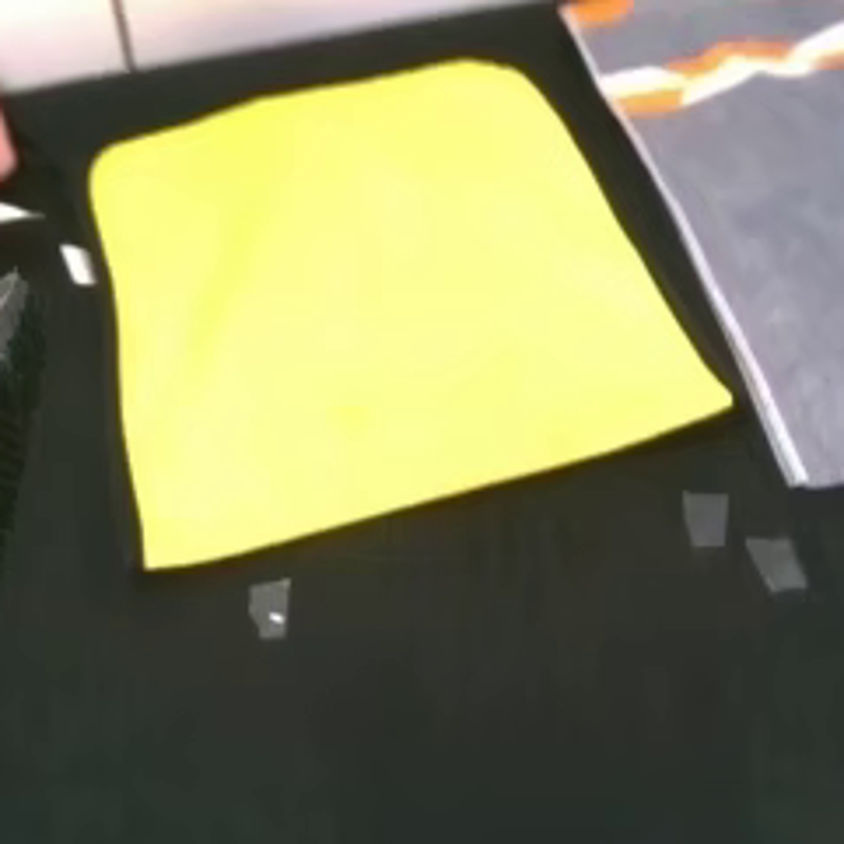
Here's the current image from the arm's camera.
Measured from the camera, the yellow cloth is 586 mm away.
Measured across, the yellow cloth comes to 281 mm.
